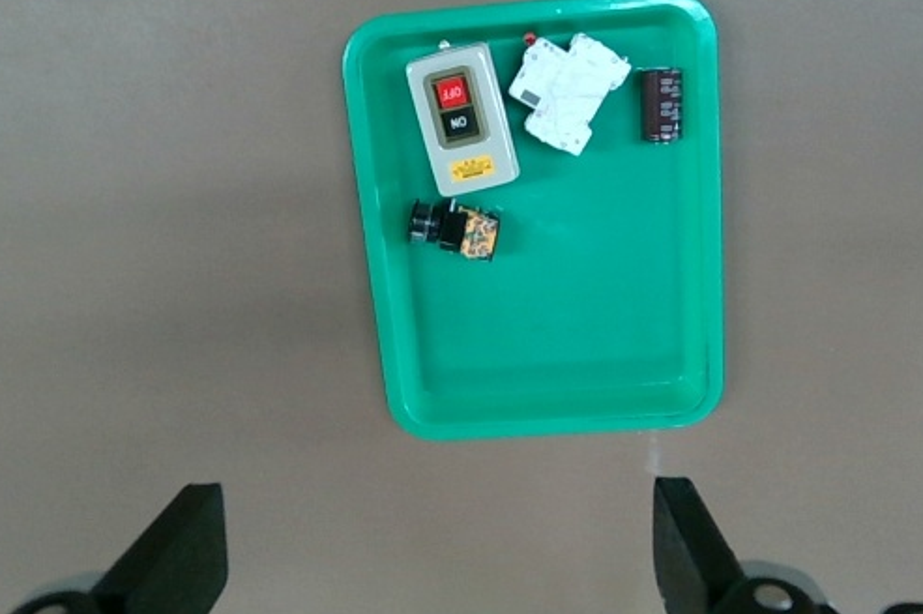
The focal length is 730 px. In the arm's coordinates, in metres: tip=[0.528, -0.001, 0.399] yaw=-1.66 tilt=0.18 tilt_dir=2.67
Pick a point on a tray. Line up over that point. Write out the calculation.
Tray: pixel (588, 332)
Where the gripper would land: (508, 177)
Gap right in the picture ≈ 0.061 m
Gap up in the picture ≈ -0.135 m
Picture right, in the arm's axes = (cos(yaw), sin(yaw)) = (cos(-1.66), sin(-1.66)) = (-0.089, -0.996)
Picture up, in the arm's axes = (-sin(yaw), cos(yaw)) = (0.996, -0.089)
Move = gap right * picture right + gap up * picture up = 0.061 * (-0.089, -0.996) + (-0.135) * (0.996, -0.089) = (-0.140, -0.049) m
Goal = tip + move = (0.528, -0.001) + (-0.140, -0.049) = (0.388, -0.050) m
Distance to move = sqrt((-0.140)^2 + (-0.049)^2) = 0.148 m
Lined up already (within 0.02 m)? 0.148 >= 0.02, so no
